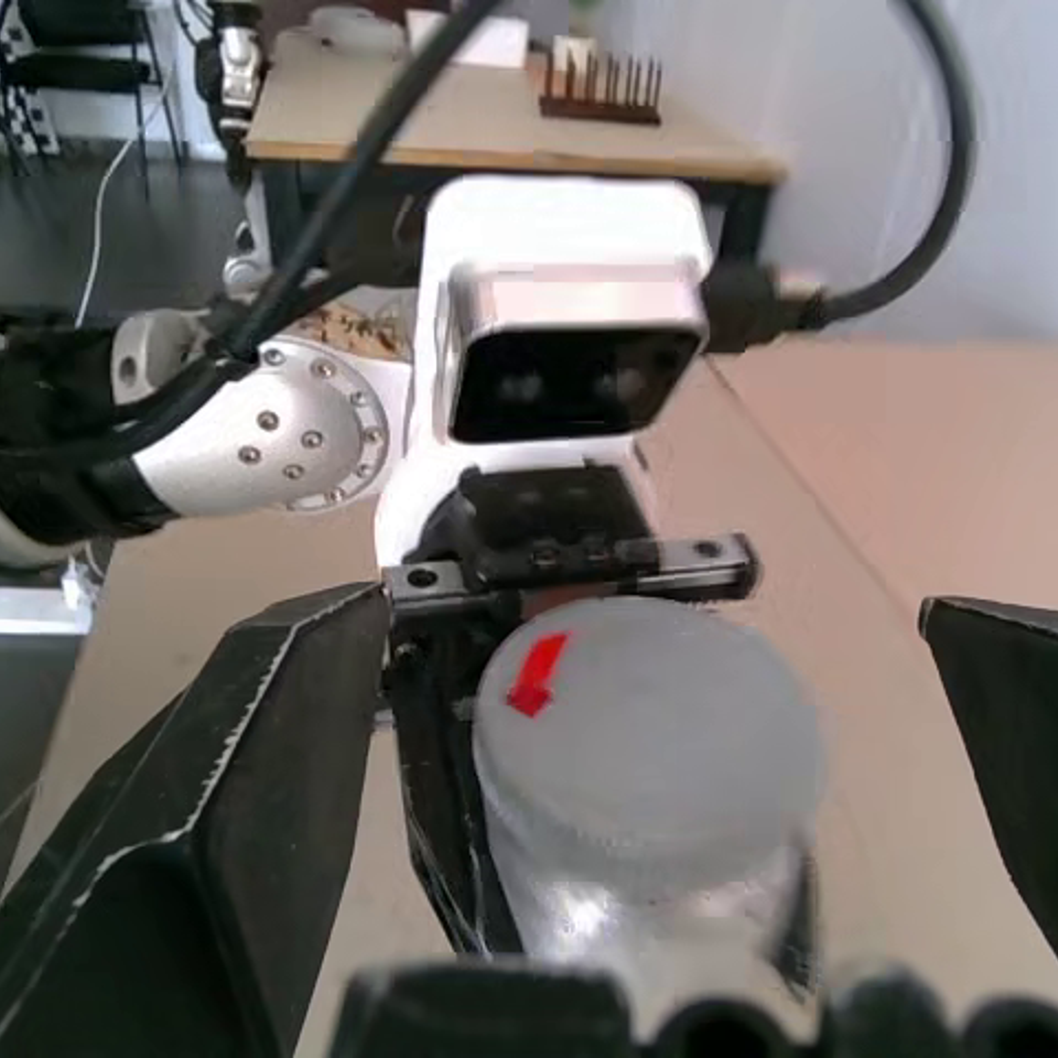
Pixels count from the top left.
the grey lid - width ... 4 centimetres
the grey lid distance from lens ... 11 centimetres
